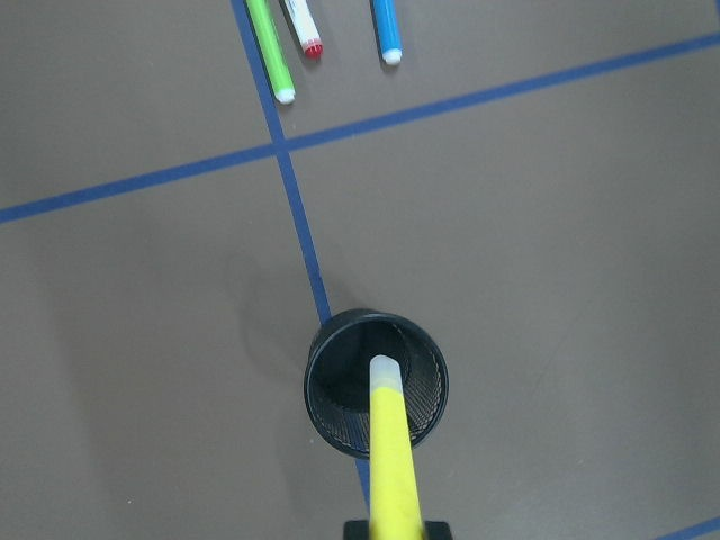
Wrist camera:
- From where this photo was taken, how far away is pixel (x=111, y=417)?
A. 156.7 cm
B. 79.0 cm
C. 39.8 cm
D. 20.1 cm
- C
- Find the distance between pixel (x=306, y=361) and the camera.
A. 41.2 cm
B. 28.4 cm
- A
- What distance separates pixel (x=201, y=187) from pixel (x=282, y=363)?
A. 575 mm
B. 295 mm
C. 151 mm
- C
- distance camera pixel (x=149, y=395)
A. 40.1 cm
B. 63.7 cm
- A
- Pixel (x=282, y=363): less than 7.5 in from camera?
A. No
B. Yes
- A
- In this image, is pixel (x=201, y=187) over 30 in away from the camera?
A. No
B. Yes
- A
